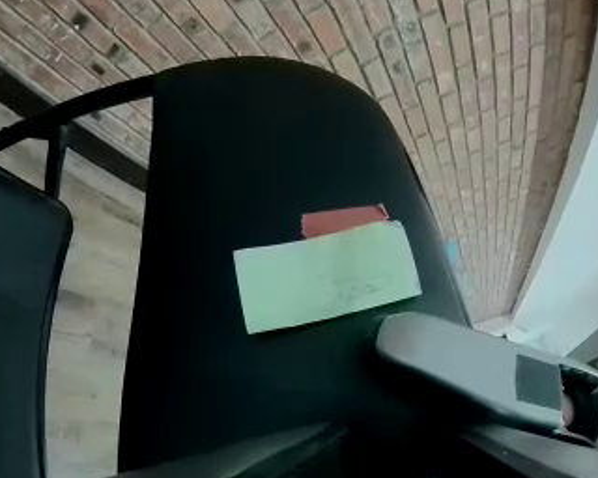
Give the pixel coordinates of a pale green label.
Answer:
[326,275]

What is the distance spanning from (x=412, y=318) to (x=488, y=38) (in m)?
0.832

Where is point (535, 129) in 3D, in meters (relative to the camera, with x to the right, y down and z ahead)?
(0.797, -0.434, 0.761)

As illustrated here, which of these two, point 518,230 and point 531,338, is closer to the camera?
point 518,230

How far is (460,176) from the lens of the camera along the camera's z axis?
97.6cm

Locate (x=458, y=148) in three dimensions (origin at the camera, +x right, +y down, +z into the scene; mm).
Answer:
(527, -335, 864)

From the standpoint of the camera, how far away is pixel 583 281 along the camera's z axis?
180.8 cm

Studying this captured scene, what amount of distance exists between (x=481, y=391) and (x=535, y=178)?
1.358 meters

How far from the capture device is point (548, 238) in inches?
47.34

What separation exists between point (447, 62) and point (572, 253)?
5.506 ft

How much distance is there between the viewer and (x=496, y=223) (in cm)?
125.0

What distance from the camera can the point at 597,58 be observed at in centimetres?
44.9

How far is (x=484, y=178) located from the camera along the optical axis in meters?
0.982

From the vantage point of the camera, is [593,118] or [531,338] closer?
[593,118]

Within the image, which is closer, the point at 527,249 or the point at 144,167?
the point at 144,167

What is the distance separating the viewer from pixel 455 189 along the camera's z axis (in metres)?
1.037

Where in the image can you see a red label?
(346, 219)

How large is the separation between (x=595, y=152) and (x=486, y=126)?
1.426 feet

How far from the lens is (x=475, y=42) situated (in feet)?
1.858
